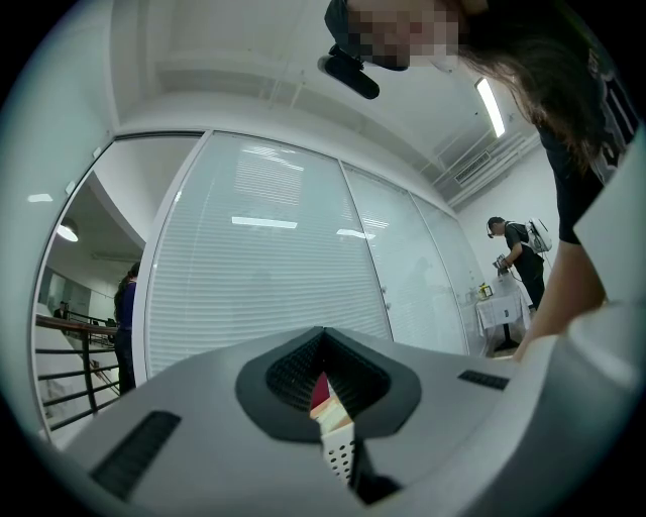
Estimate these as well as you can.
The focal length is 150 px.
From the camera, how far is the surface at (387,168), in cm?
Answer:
Looks like 171.8 cm.
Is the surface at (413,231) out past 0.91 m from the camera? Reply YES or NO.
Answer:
YES
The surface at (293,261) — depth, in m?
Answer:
About 0.673 m from the camera.
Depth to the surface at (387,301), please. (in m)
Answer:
Roughly 0.793 m.
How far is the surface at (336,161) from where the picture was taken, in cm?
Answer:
About 122.1 cm.
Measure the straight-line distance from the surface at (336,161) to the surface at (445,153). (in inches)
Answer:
Looks like 102.6 in.
